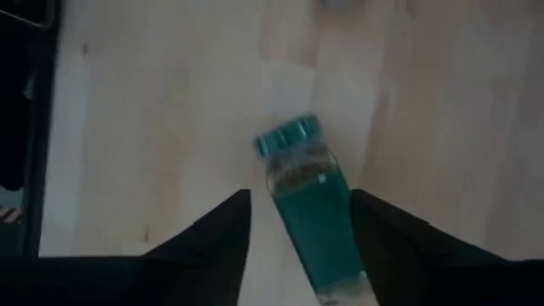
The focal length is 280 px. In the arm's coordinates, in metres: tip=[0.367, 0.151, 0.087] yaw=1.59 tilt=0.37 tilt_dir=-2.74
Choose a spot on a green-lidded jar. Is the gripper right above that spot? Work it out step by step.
Green-lidded jar: at (308, 188)
Going straight down, the gripper lands at: (303, 189)
Error right in the picture ≈ 0.002 m
Error up in the picture ≈ 0.000 m
Picture right, in the arm's axes = (cos(yaw), sin(yaw)) = (cos(1.59), sin(1.59)) = (-0.019, 1.000)
Picture up, in the arm's axes = (-sin(yaw), cos(yaw)) = (-1.000, -0.019)
Move = error right × picture right + error up × picture up = 0.002 × (-0.019, 1.000) + 0.000 × (-1.000, -0.019) = (0.000, 0.002) m
New position = tip + move = (0.367, 0.151) + (0.000, 0.002) = (0.367, 0.153) m
Distance to move = √(0.000² + 0.002²) = 0.002 m
Lined up (within 0.02 m)? 0.002 < 0.02, so yes
